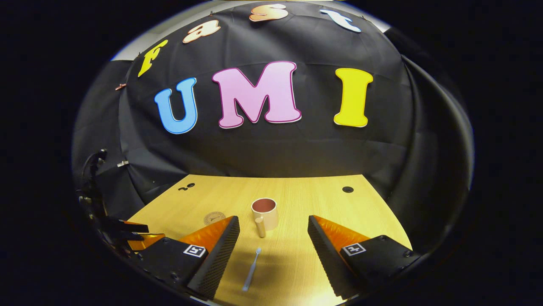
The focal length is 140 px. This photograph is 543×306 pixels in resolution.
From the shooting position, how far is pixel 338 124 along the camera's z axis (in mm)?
543

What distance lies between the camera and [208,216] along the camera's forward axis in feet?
1.443

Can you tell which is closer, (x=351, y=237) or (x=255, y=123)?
(x=351, y=237)

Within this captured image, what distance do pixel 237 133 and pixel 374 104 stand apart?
67.6 cm

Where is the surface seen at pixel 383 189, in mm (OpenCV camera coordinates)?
(711, 238, 630)

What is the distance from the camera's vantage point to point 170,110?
0.537 metres

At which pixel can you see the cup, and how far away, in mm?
[265,213], 336 mm

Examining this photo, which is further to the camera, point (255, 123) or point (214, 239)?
point (255, 123)

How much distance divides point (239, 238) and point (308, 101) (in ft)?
2.028

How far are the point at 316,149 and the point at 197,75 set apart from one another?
0.692m

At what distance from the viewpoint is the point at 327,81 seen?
454 millimetres

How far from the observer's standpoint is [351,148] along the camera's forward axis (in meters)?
0.586

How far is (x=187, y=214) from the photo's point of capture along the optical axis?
0.450 metres

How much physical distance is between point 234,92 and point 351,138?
0.577 m

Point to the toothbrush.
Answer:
(251, 269)

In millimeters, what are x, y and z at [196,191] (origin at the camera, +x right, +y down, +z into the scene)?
(-412, 215, 643)

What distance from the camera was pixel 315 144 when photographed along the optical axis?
603 mm

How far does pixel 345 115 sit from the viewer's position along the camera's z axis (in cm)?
51.7

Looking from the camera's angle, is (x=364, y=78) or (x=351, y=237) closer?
(x=351, y=237)
